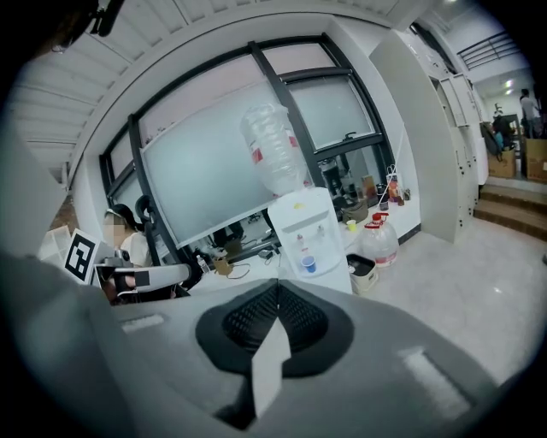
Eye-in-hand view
> Is the surface at (174, 188) further away from the camera than the cup at (309, 264)? (Y/N)
Y
> What is the depth value of the surface at (256, 156)? (Unit: cm)
60.9 cm
> What's the length of the vector from the cup at (309, 264) to the surface at (174, 188)? (Unit: cm)
148.7 cm
> How far is the surface at (197, 156) from me, looking through this camera? (Unit: cm)
111.4 cm
